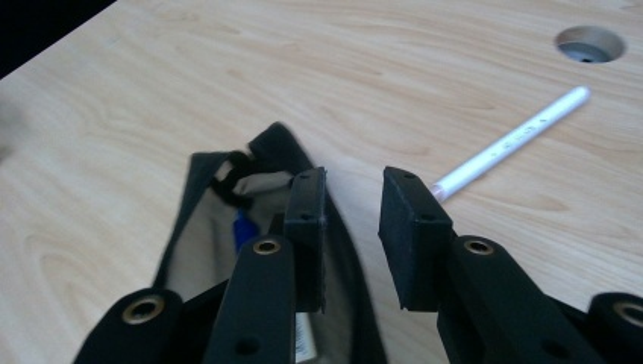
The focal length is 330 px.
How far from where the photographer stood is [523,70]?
27.2 cm

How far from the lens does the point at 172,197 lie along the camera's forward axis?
260mm

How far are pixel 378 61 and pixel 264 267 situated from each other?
0.281 m

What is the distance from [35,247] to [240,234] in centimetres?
17.5

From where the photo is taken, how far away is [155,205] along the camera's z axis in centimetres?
25.9

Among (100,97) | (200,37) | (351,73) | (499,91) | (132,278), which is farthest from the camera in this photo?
(200,37)

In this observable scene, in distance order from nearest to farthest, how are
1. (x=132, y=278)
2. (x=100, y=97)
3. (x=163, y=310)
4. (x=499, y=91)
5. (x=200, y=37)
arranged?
1. (x=163, y=310)
2. (x=132, y=278)
3. (x=499, y=91)
4. (x=100, y=97)
5. (x=200, y=37)

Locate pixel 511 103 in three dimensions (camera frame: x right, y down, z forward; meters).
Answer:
(0.149, -0.061, 0.256)

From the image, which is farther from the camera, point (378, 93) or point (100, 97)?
point (100, 97)

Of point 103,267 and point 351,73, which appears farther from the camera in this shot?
point 351,73

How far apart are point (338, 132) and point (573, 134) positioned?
16.9 centimetres

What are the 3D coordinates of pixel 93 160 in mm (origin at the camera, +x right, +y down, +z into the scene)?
(-207, -20, 298)

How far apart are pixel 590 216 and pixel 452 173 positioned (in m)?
0.084

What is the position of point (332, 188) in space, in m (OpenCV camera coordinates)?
(0.009, 0.005, 0.241)

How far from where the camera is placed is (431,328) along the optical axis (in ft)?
0.599

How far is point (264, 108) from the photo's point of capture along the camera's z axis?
297mm

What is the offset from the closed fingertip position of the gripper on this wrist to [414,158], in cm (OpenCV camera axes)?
(6.0, -2.4, 13.1)

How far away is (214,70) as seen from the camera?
1.112 ft

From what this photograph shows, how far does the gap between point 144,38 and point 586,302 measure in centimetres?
48.1

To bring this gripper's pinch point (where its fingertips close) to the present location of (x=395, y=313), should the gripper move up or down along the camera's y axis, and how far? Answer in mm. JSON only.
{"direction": "down", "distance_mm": 69}

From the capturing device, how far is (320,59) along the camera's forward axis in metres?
0.321

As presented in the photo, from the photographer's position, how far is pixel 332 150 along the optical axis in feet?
0.851

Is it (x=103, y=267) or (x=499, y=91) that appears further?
(x=499, y=91)

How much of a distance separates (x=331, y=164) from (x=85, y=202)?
0.680ft

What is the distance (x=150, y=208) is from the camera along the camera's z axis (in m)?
0.258

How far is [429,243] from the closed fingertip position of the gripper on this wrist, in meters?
0.042

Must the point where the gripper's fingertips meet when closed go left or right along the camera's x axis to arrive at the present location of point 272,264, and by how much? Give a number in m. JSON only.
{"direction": "left", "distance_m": 0.019}
